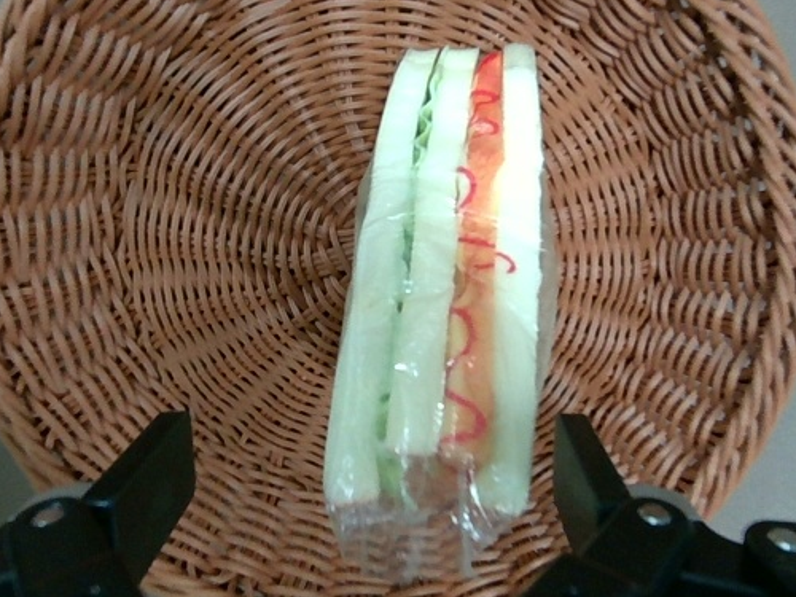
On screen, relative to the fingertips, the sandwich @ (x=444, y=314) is higher.
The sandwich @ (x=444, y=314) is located 36 mm from the end effector's fingertips.
